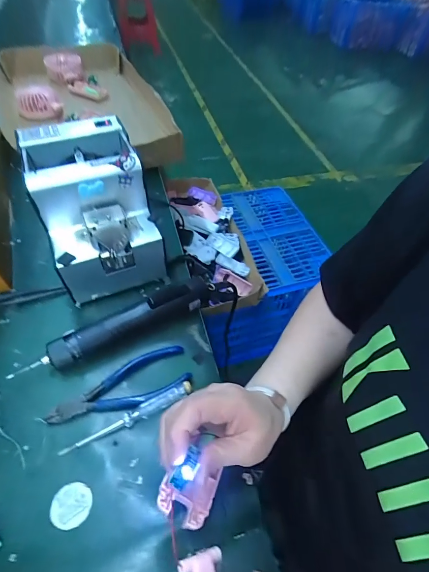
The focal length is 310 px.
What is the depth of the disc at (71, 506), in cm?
28.2
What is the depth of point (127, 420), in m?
0.316
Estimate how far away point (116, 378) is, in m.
0.336
